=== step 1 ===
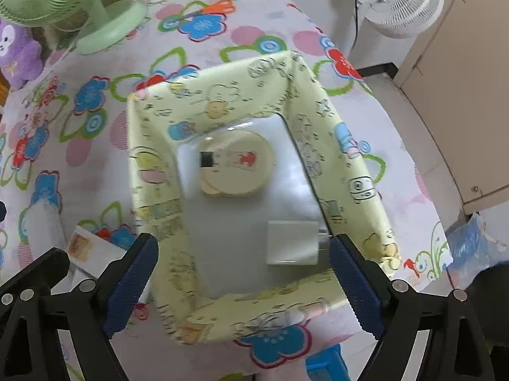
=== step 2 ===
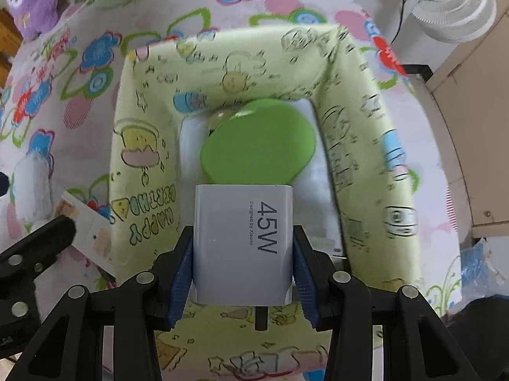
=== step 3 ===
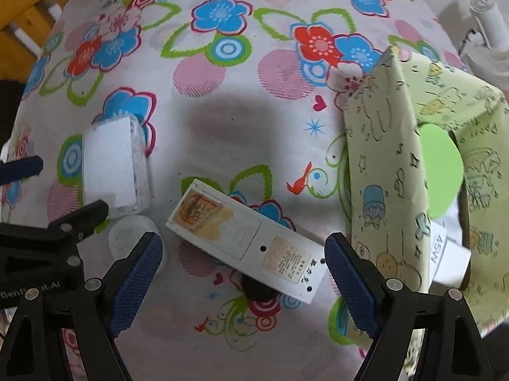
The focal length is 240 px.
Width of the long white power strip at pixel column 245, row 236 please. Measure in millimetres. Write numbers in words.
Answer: Forty-four millimetres
